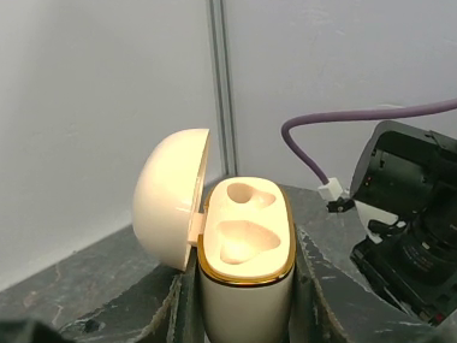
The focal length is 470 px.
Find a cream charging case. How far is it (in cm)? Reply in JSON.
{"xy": [242, 234], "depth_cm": 11.3}
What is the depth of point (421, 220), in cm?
40.1
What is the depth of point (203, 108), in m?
0.974
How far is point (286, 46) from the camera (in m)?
0.891
